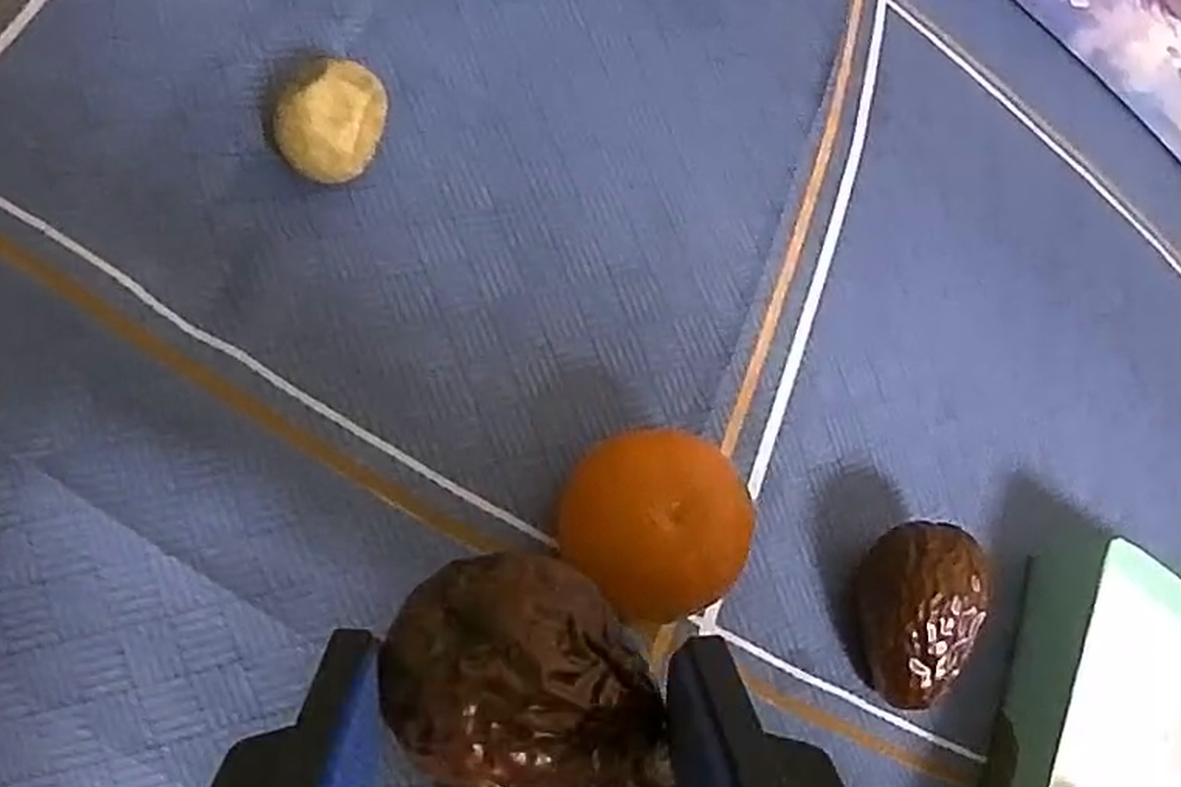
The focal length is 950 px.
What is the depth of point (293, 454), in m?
0.177
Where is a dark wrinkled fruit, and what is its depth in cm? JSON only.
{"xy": [521, 696], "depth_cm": 11.0}
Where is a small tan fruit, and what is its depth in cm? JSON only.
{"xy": [332, 109], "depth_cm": 18.1}
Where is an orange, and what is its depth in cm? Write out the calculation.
Pixel: (651, 521)
Endpoints: (590, 449), (727, 590)
Size in the image = sqrt((727 - 590)**2 + (590 - 449)**2) = 197 px
Real size ~ 3.8 cm
Distance = focal length * real size / size in the image = 950 * 3.8 / 197 = 18.3 cm
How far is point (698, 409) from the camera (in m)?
0.213
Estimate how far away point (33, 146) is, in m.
0.172
